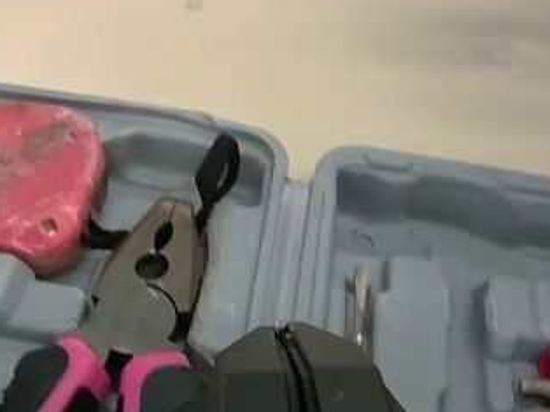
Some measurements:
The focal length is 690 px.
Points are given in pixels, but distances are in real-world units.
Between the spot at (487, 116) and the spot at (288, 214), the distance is 12 centimeters.
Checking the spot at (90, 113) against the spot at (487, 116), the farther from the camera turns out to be the spot at (487, 116).
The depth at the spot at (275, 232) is 20 centimeters.
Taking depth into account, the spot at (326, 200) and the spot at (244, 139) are 4 centimeters apart.
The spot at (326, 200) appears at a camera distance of 21 centimeters.
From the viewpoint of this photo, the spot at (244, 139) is 22 centimeters away.
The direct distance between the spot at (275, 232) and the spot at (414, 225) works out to 5 centimeters.
